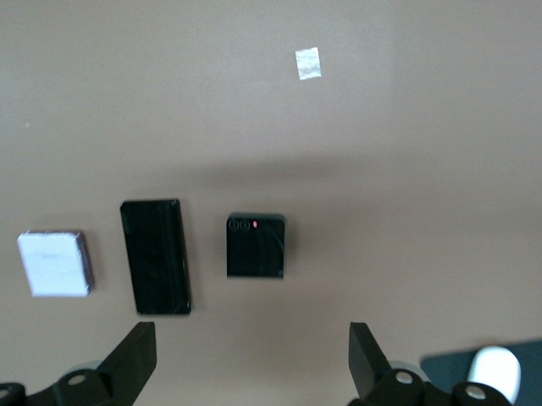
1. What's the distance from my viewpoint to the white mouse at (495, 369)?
~44.6 cm
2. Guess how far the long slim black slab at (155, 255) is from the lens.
~41.2 cm
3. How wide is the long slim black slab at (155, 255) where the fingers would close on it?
~7.4 cm
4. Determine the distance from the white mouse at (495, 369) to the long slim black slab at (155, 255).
~48.2 cm
